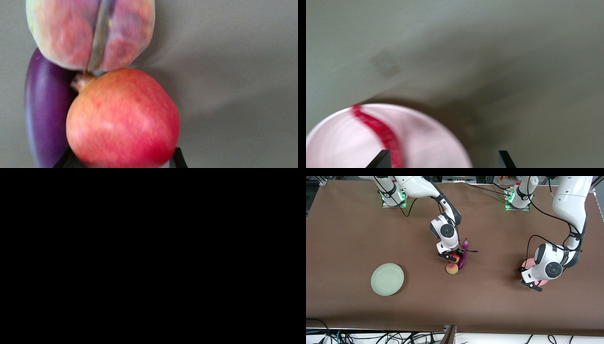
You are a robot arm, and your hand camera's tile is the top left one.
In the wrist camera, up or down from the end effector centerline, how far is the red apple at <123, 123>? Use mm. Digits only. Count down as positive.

-42

